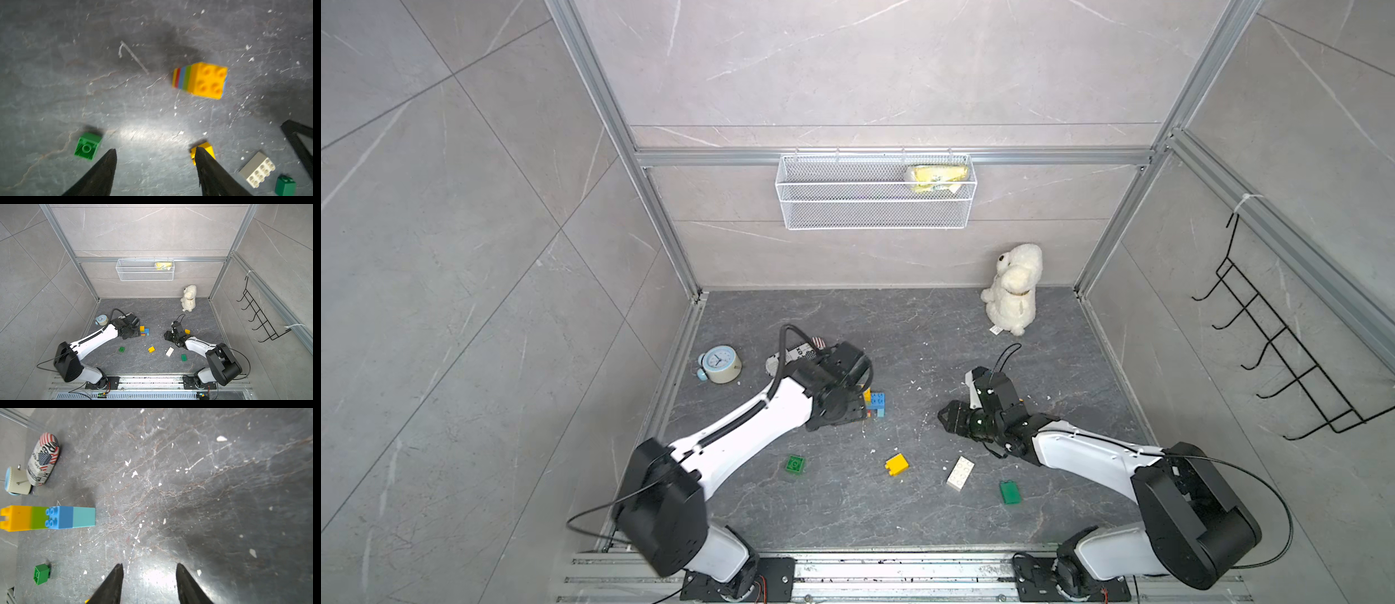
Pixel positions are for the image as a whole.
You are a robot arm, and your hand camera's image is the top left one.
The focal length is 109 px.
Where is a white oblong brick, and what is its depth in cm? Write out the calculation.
Position in the image: (257, 169)
Edges: (246, 181), (268, 157)
Size in the image = √((268 - 246)² + (181 - 157)²) = 33 px
True size ≈ 6.6 cm
Depth = focal length · true size / size in the image = 109 · 6.6 / 33 = 21.8 cm
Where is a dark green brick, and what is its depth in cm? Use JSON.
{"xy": [285, 185], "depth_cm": 25.1}
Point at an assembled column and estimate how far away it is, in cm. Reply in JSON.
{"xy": [199, 79], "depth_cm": 11.2}
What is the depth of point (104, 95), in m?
0.20
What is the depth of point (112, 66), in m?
0.19
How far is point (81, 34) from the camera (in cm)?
18.0
